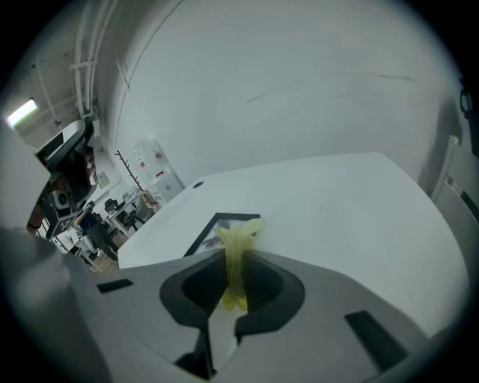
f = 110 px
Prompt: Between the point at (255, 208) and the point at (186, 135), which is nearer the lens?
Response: point at (255, 208)

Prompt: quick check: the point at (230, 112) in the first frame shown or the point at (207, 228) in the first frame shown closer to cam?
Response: point at (207, 228) in the first frame shown

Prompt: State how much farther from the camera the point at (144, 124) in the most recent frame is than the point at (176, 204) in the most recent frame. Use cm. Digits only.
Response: 53.8

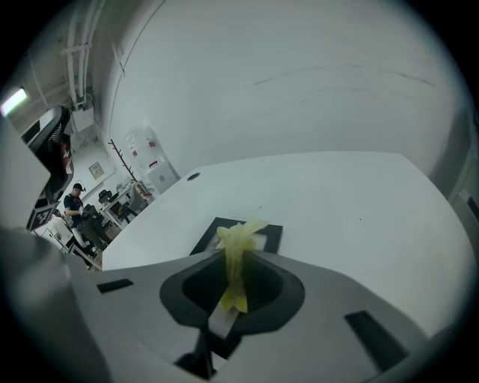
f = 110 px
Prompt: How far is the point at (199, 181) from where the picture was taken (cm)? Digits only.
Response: 40.9

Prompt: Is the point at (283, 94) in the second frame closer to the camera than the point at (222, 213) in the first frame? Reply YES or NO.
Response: NO.

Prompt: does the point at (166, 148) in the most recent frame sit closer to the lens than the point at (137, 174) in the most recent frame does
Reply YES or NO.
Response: YES.

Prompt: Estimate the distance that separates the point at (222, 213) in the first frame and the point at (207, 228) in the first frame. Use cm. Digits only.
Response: 4.8

